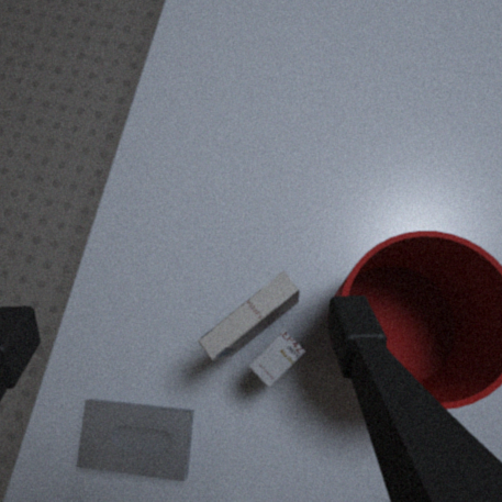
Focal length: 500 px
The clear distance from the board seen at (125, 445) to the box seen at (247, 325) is 4.5 cm.
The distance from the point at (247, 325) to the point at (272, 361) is 3.7 cm.
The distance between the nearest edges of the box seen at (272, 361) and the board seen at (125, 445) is 5.4 cm.
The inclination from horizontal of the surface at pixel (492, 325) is 90 deg.
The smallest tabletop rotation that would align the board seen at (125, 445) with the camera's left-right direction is 4 deg.
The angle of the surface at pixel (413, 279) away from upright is 90 deg.
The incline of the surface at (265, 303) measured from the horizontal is 0 deg.
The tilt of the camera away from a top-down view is 12 deg.
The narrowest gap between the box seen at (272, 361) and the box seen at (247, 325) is 1.0 cm.
